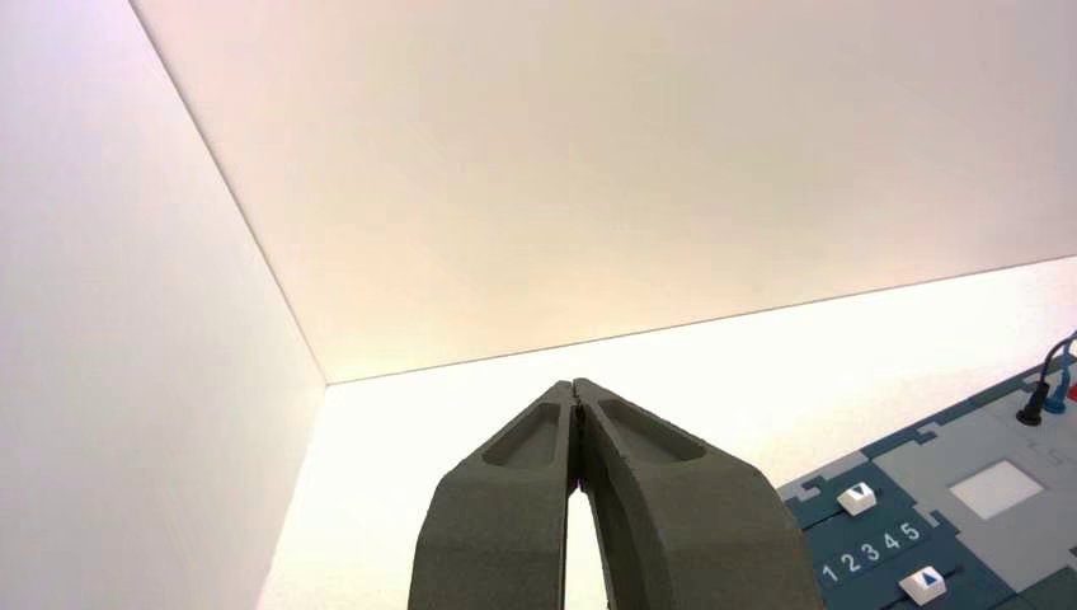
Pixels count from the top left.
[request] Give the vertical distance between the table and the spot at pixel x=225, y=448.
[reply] 11.0 centimetres
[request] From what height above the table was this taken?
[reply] 44.0 centimetres
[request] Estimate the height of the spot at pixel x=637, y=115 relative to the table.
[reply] 25.5 centimetres
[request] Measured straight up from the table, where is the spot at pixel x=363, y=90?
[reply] 32.2 centimetres
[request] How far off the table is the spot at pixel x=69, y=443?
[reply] 22.6 centimetres
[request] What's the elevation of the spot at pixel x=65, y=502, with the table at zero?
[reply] 20.5 centimetres
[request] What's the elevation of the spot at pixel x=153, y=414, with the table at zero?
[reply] 18.8 centimetres
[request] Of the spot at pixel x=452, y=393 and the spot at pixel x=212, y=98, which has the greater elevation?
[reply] the spot at pixel x=212, y=98
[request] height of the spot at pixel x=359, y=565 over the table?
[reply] 0.0 centimetres
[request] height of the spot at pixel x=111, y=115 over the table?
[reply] 35.9 centimetres
